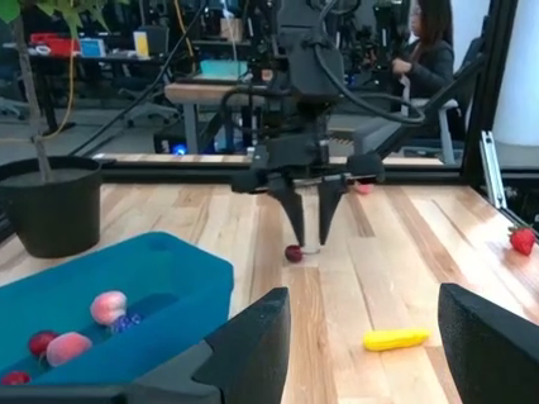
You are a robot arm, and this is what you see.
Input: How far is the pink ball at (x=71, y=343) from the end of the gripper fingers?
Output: That's about 31.3 cm.
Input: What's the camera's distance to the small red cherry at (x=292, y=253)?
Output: 52.1 cm or so.
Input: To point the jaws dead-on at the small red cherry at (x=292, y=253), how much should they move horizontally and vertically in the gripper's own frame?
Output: The gripper should go 5.1 cm left and 14.8 cm down.
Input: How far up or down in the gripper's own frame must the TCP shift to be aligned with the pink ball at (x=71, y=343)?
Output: The gripper's vertical error to the pink ball at (x=71, y=343), expressed in its own frame, is 14.1 cm down.
